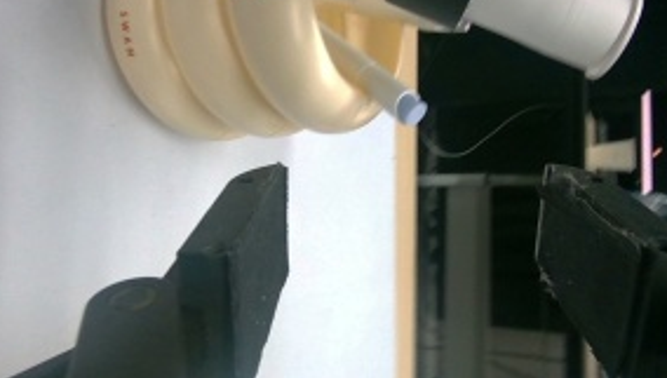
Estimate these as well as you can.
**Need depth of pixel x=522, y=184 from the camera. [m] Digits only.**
1.557

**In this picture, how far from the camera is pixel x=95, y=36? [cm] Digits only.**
21.2

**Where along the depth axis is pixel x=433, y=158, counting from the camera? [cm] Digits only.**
176.7

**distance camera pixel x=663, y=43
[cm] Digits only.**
149.7

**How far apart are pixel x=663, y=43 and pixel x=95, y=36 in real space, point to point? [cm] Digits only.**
175.0

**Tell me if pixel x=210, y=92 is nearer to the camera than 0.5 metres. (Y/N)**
Y

